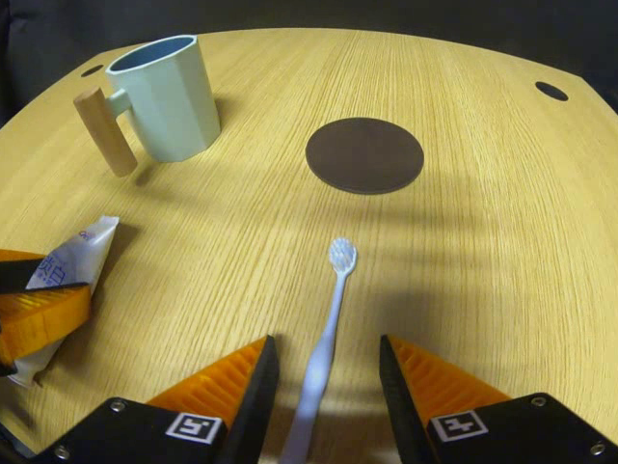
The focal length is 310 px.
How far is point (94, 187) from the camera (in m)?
0.226
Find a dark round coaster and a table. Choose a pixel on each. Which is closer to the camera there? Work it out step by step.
Dark round coaster: at (365, 155), depth ~ 23.5 cm
Table: at (523, 259), depth ~ 16.9 cm
Depths: 16.9 < 23.5
Answer: table
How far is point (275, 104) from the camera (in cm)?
29.0
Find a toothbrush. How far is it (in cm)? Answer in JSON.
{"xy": [321, 365], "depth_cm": 13.2}
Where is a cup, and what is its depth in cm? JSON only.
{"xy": [165, 99], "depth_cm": 18.9}
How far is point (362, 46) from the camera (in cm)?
39.8
